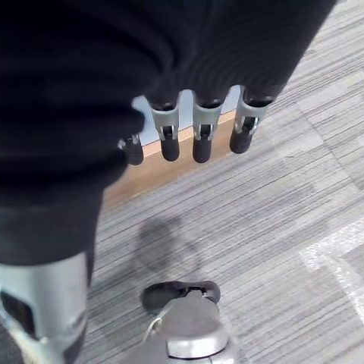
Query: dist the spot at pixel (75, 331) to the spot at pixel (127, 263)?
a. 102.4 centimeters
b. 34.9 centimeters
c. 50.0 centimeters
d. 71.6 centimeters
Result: c
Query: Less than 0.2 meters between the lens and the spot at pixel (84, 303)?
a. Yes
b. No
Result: a
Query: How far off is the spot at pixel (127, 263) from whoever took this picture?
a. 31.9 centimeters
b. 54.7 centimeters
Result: b
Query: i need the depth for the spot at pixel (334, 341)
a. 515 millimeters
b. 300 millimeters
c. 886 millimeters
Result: a
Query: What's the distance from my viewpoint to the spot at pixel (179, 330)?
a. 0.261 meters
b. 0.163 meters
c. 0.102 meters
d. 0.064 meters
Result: a
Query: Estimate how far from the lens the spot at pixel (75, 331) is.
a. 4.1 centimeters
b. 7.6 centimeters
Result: b
